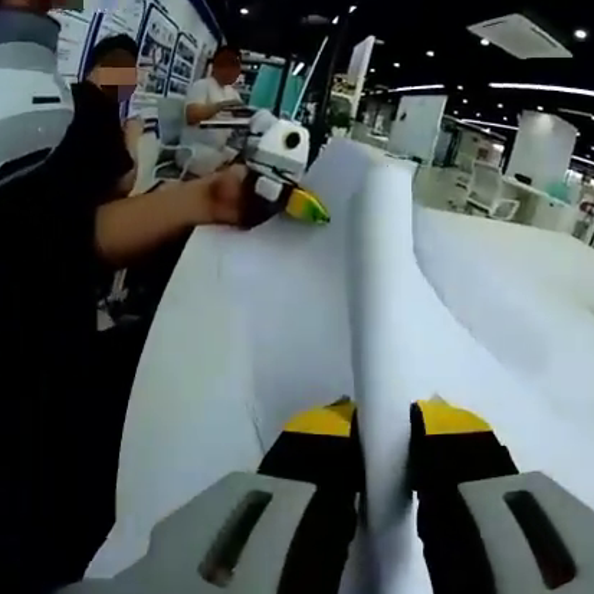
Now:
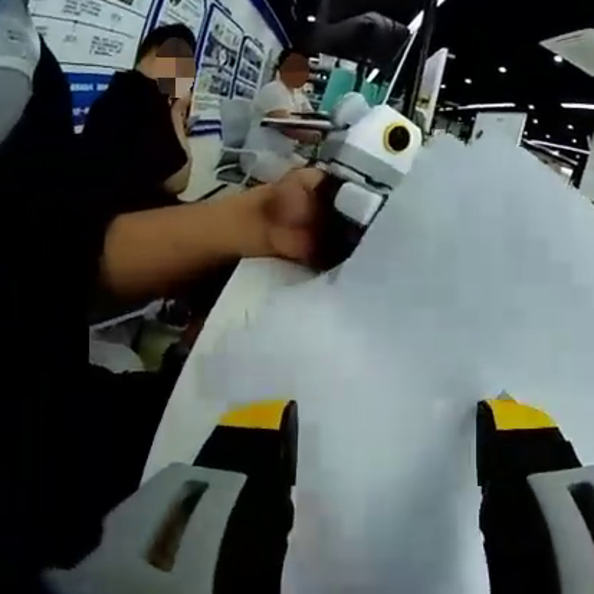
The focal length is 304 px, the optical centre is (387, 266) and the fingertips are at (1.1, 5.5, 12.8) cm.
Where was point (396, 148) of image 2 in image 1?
[291, 147]
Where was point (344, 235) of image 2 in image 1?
[264, 207]
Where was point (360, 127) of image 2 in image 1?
[267, 136]
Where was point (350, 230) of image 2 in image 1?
[268, 205]
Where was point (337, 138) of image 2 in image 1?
[253, 144]
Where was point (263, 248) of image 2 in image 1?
[211, 217]
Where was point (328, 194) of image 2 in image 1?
[250, 185]
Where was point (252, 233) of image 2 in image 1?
[203, 208]
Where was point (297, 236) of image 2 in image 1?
[233, 208]
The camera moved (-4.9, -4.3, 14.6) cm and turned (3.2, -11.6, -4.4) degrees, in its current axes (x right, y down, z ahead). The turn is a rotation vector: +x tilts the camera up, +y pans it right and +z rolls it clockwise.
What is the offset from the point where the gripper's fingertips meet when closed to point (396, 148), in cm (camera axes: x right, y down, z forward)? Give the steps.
Same point in image 1: (291, 147)
Lens distortion: too large to triangulate
Estimated depth ≈ 24.0 cm
Right of the camera ≈ 0.8 cm
Down from the camera ≈ -9.8 cm
From the fingertips = (right, down, depth) - fingertips = (0.8, -9.8, 24.0) - (1.1, 5.5, 12.8) = (-0.3, -15.3, 11.2) cm
Between the fingers? no
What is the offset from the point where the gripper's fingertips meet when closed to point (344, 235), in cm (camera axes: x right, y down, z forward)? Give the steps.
Same point in image 1: (264, 207)
Lens distortion: too large to triangulate
Estimated depth ≈ 27.0 cm
Right of the camera = (x - centre x) · depth / focal length = (344 - 387) · 27.0 / 304 = -3.8 cm
Down from the camera = (y - centre y) · depth / focal length = (235 - 266) · 27.0 / 304 = -2.8 cm
From the fingertips = (right, down, depth) - fingertips = (-3.8, -2.8, 27.0) - (1.1, 5.5, 12.8) = (-4.9, -8.3, 14.2) cm
Between the fingers? no
